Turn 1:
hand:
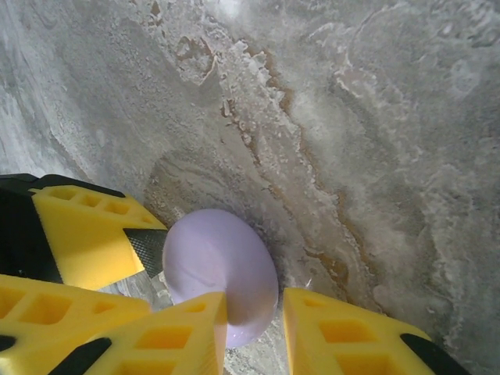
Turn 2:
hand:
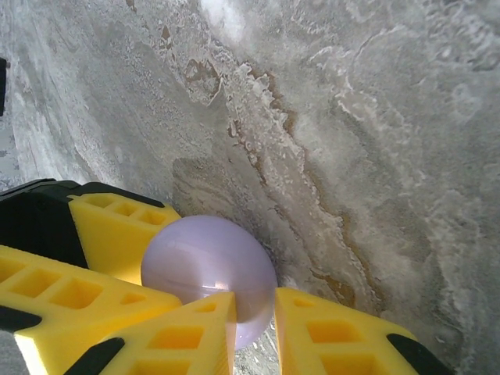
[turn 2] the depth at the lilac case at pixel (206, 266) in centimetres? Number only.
9
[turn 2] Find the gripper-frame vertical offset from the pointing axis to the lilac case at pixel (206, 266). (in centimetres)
up 1
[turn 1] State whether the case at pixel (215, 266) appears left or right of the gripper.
left
